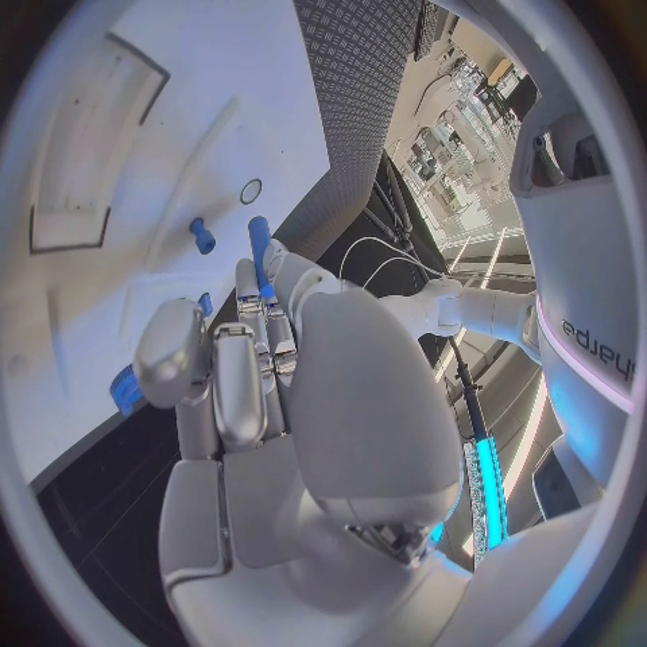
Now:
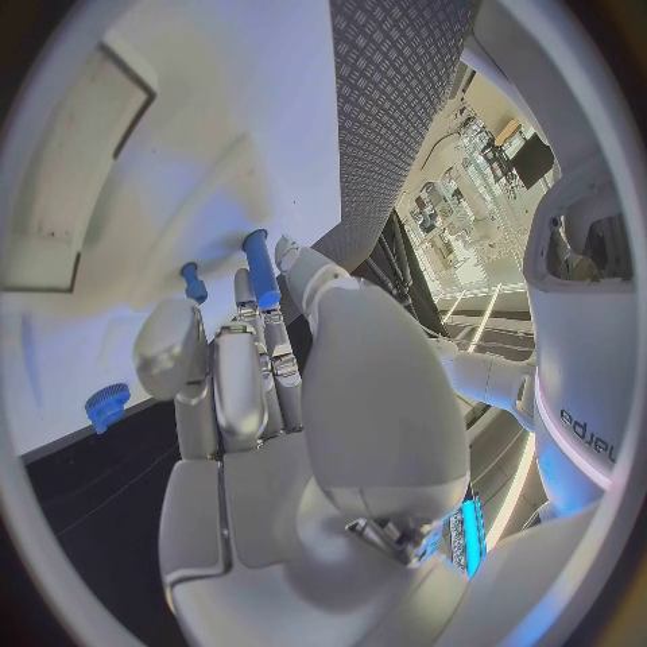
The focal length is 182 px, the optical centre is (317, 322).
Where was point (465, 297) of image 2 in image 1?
[471, 243]
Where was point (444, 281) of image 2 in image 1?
[447, 228]
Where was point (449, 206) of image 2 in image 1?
[447, 151]
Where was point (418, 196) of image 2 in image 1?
[414, 143]
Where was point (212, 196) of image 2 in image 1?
[212, 153]
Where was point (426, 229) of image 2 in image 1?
[425, 177]
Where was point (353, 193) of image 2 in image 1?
[339, 138]
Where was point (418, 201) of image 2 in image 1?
[414, 148]
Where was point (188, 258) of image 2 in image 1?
[195, 213]
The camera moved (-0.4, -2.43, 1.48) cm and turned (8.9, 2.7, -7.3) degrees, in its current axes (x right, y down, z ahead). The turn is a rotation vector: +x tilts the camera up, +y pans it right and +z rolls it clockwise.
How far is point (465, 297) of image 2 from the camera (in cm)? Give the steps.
In image 1: (471, 243)
Lens distortion: too large to triangulate
Depth ≈ 355.2 cm
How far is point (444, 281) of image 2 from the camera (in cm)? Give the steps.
In image 1: (447, 228)
Lens distortion: too large to triangulate
Depth ≈ 351.9 cm
